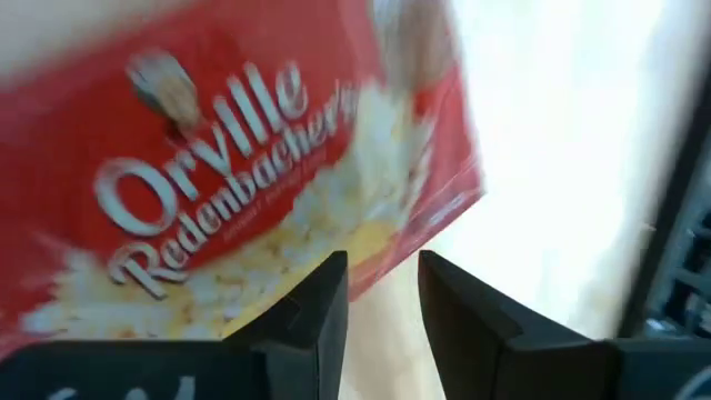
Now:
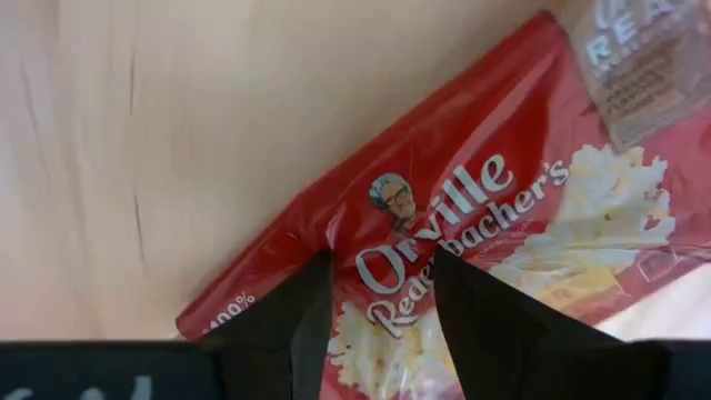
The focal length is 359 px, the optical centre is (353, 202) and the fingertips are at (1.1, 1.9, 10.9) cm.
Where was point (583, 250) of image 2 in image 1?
[364, 202]
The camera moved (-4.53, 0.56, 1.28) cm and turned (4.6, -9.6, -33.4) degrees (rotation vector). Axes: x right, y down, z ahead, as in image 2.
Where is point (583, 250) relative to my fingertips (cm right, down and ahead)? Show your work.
Same point in image 1: (364, 202)
Lens distortion: small
With the camera's turn undone = (364, 202) rotated by (-4.6, 9.6, 33.4) degrees = (412, 253)
Parallax in x = 412 − 583 = -171 px
Pixels from centre = 412 − 353 = 59 px
Depth = (focal length × move right − pixels from centre × move ahead) ÷ parallax = (359 × (-4.53) − 59 × 1.28) ÷ (-171) = (-1626.27 − 75.52) ÷ (-171) = -1701.79 ÷ (-171) = 10.0 cm
Right of the camera = (x − centre x) × depth ÷ focal length = (583 − 353) × 10.0 ÷ 359 = 6.4 cm
Down from the camera = (y − centre y) × depth ÷ focal length = (250 − 202) × 10.0 ÷ 359 = 1.3 cm
From the fingertips = (right, down, depth) − fingertips = (6.4, 1.3, 10.0) − (1.1, 1.9, 10.9) = (5.3, -0.6, -0.9) cm
Would closing now pinch that exact spot? no
